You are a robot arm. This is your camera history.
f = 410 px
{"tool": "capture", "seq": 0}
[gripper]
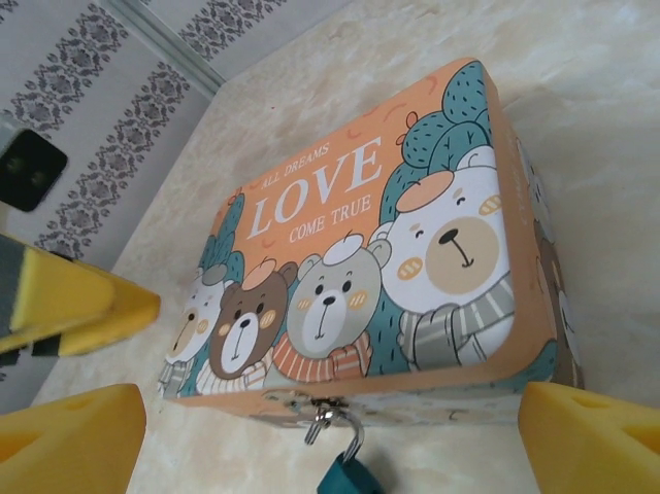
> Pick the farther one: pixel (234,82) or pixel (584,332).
pixel (234,82)
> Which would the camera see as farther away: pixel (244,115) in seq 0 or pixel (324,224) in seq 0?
pixel (244,115) in seq 0
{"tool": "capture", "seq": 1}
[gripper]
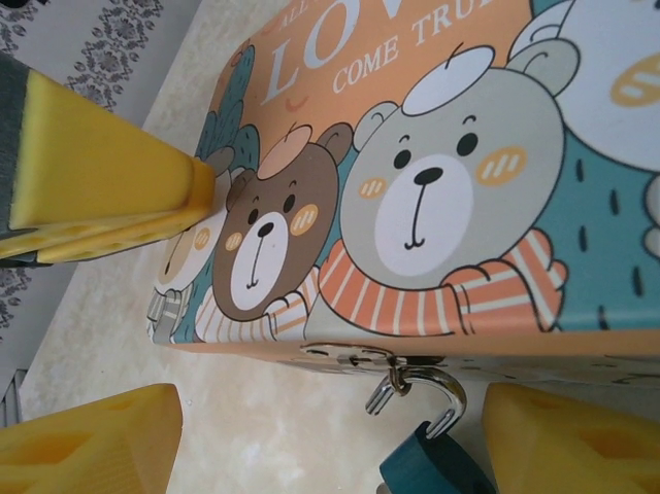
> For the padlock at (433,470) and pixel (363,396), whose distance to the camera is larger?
pixel (363,396)
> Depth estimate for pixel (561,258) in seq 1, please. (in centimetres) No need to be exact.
5 centimetres
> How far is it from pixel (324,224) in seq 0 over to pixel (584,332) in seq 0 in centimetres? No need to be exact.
11 centimetres
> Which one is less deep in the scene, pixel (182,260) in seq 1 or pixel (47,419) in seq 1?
pixel (47,419) in seq 1
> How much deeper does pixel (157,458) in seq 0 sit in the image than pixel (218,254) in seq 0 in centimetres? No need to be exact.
7 centimetres
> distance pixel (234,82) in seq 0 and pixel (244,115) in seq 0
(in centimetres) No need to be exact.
18 centimetres
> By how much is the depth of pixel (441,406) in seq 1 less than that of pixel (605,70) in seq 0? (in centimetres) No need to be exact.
7 centimetres
